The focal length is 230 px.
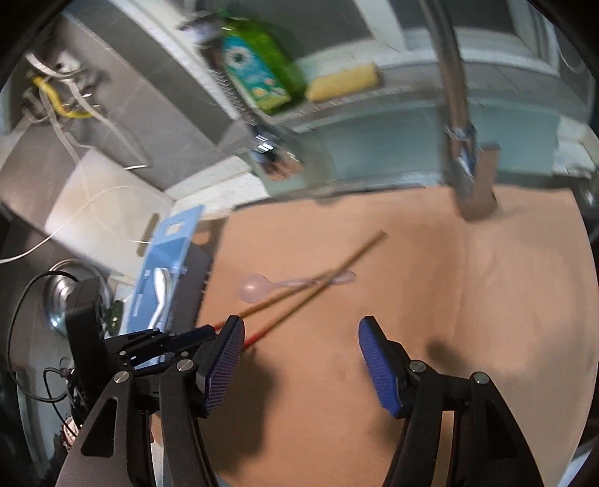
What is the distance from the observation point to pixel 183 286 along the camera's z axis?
32.6 cm

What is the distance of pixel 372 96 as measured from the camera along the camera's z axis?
0.27 meters

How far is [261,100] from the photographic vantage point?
1.114 feet

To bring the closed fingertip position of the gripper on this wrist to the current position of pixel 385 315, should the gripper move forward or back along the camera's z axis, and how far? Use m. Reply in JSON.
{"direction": "forward", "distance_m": 0.069}

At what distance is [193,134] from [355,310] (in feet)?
1.53

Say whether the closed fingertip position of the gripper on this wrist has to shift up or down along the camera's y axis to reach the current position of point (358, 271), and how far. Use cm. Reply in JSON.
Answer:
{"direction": "up", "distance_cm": 2.6}

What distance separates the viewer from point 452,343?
15.7cm

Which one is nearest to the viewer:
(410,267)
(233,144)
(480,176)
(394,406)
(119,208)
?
(394,406)

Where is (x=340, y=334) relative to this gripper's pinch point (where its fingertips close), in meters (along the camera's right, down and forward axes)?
(0.037, 0.035, 0.083)

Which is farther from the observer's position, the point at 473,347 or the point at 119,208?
the point at 119,208

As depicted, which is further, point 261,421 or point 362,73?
point 362,73

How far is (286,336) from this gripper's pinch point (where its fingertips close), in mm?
121

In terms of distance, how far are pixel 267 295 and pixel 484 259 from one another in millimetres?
242

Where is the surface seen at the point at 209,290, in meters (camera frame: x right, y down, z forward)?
(-0.147, 0.049, 0.348)

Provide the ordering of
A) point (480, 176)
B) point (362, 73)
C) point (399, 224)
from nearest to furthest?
point (480, 176)
point (399, 224)
point (362, 73)

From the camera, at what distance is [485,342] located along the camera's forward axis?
0.14 metres

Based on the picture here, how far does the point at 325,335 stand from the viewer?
0.722 ft

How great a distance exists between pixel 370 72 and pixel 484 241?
0.998ft

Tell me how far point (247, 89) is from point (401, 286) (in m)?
0.40

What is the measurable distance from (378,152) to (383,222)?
0.359 feet

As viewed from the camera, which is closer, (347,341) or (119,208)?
(347,341)

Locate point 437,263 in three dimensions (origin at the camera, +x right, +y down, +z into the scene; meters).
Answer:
(0.129, 0.003, 0.192)

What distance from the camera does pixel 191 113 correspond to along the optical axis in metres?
0.38

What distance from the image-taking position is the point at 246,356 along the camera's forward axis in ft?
0.83

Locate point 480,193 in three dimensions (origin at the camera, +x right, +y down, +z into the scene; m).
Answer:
(0.152, -0.057, 0.146)

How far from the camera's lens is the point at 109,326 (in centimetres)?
56.2

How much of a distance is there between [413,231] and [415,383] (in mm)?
184
